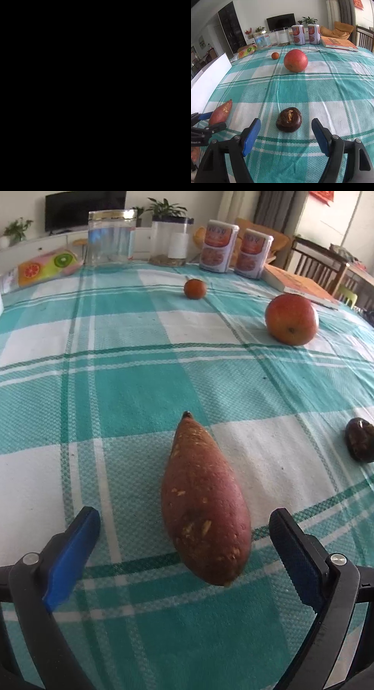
The orange book seen at (339, 43) has a depth from the camera of 34.1 cm.
The spot at (276, 104) sits 18.2 cm from the camera.
Of the spot at (222, 81) and the cans seen at (298, 35), the more distant from the viewpoint is the cans seen at (298, 35).
The spot at (215, 72) sits 31.8 cm from the camera.
Looking through the camera, the spot at (323, 121) is about 13.3 cm away.
